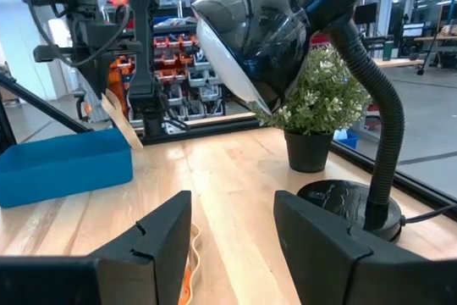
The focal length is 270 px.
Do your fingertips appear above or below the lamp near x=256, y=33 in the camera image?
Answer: Below.
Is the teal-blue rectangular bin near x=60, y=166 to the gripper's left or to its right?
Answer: Left.
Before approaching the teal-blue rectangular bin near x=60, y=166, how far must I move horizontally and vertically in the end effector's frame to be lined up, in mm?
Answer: 262 mm to the left, then 130 mm down.
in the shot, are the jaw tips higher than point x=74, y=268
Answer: Yes.
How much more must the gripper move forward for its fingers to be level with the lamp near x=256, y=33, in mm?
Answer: Approx. 155 mm.
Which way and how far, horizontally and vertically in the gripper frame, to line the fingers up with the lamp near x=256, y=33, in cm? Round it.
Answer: 3 cm to the right, then 7 cm up.
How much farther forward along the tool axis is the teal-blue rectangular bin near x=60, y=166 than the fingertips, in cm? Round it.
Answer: Approx. 34 cm.
